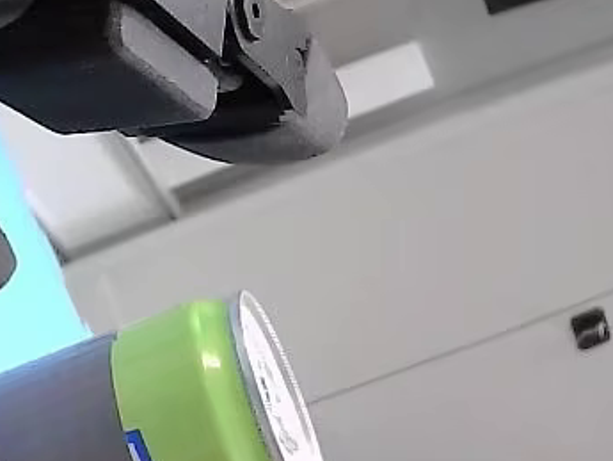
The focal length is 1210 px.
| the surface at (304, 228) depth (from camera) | 257 centimetres |
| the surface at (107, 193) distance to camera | 260 centimetres |
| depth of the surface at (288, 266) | 258 centimetres |
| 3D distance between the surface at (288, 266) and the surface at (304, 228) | 9 centimetres |
